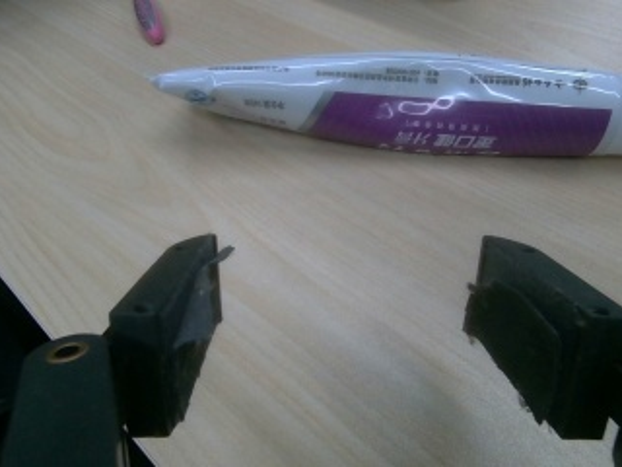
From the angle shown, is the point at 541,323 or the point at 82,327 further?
the point at 82,327

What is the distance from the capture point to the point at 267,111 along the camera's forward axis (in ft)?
0.564

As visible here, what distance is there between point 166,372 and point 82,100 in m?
0.203

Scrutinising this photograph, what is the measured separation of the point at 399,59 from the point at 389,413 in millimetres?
125

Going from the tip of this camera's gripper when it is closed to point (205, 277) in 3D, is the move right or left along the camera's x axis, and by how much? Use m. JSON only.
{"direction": "left", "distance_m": 0.031}

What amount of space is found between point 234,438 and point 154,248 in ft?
0.255

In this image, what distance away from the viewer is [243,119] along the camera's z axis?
0.199 metres

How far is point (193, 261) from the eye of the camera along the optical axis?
8.4cm

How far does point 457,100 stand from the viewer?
0.157 metres

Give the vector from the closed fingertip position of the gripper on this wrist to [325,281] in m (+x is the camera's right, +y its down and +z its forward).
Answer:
(-0.003, 0.010, 0.037)

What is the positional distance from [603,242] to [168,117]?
191 millimetres

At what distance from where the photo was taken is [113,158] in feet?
0.635

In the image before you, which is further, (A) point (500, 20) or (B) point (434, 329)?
(A) point (500, 20)

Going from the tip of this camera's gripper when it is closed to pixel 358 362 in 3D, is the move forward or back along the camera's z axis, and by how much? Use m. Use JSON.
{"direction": "forward", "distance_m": 0.020}

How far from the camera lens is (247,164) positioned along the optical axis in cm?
18.3

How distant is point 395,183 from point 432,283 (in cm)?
4.5

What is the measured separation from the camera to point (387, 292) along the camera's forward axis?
144mm

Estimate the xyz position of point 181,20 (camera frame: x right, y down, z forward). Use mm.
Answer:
(-78, -129, 253)

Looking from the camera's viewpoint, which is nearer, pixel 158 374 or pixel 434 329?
pixel 158 374

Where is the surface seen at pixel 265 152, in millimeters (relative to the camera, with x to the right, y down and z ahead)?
(-20, -36, 186)

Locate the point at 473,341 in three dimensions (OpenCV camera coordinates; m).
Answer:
(0.051, 0.034, 0.133)

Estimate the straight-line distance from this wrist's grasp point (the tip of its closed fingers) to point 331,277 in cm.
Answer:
3.9

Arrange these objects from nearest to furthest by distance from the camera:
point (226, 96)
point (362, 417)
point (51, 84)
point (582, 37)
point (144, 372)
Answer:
point (144, 372) → point (362, 417) → point (226, 96) → point (582, 37) → point (51, 84)

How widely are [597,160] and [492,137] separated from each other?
4.6 cm

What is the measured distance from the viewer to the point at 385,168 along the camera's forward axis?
0.572ft

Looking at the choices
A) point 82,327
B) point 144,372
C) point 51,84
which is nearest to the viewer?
point 144,372

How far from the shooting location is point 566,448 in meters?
0.104
